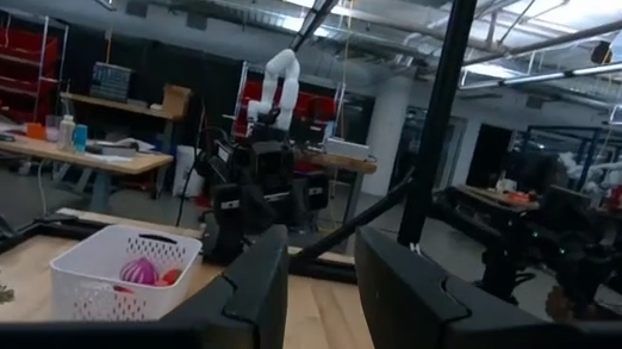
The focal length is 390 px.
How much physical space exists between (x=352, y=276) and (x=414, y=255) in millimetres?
757

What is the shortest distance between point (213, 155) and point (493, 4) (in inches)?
156.80

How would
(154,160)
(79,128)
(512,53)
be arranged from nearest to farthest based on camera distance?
(79,128)
(154,160)
(512,53)

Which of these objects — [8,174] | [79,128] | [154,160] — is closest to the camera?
[79,128]

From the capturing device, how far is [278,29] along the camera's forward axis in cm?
483.6

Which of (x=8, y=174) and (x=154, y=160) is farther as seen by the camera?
(x=8, y=174)

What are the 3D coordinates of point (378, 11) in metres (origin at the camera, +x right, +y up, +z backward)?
(0.752, 1.845, -4.430)

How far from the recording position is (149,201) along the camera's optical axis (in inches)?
156.97

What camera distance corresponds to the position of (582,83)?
5009 mm

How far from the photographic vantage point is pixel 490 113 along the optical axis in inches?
200.37

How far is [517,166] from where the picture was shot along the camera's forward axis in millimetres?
5063

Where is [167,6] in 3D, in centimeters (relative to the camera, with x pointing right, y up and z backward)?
(-172.3, 201.1, -451.9)

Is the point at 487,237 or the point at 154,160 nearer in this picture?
the point at 487,237

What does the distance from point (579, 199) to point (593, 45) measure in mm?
4896

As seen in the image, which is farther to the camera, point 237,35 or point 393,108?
point 393,108

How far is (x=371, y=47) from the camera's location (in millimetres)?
5050

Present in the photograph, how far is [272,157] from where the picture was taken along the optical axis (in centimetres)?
61.9

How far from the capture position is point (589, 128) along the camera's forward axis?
501.9cm

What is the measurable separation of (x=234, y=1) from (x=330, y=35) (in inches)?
48.73

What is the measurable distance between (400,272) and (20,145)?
228.5 centimetres

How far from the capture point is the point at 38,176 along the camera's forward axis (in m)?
3.63

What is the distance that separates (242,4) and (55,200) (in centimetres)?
300.6

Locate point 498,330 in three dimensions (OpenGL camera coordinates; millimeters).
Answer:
(24, -20, -50)
